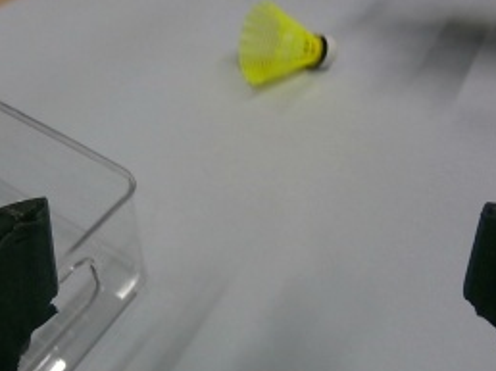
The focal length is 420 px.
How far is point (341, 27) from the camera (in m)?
0.413
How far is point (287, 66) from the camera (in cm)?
34.2
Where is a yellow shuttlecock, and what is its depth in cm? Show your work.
Location: (281, 50)
Edge pixels: (272, 3), (291, 72)
Size in the image = sqrt((291 - 272)^2 + (72 - 3)^2) = 72 px
Physical size: about 5.4 cm
Distance = focal length * physical size / size in the image = 420 * 5.4 / 72 = 31.5 cm
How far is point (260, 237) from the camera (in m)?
0.253
